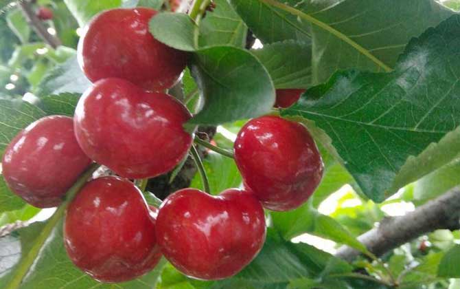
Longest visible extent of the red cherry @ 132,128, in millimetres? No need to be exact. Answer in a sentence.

At full length, the red cherry @ 132,128 measures close to 26 mm.

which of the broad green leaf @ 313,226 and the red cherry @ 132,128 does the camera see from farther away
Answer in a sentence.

Of the broad green leaf @ 313,226 and the red cherry @ 132,128, the one with the larger depth is the broad green leaf.

